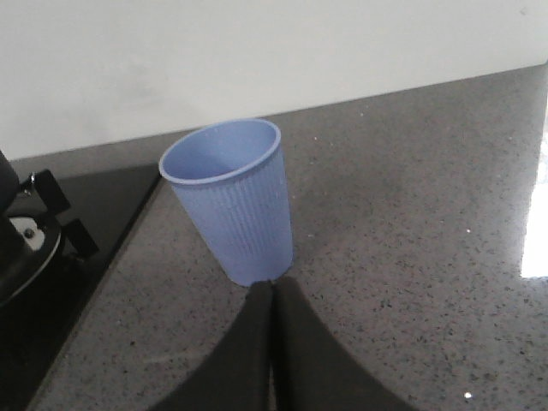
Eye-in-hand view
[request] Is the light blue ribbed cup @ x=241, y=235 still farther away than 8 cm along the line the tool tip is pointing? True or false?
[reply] True.
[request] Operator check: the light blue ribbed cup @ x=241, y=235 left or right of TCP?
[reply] Left.
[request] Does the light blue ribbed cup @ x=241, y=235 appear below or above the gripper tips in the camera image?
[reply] Above.
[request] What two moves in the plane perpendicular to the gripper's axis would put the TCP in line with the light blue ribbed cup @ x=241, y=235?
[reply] 2.2 cm to the left and 5.0 cm down.
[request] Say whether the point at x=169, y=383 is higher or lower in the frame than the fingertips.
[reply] Lower.
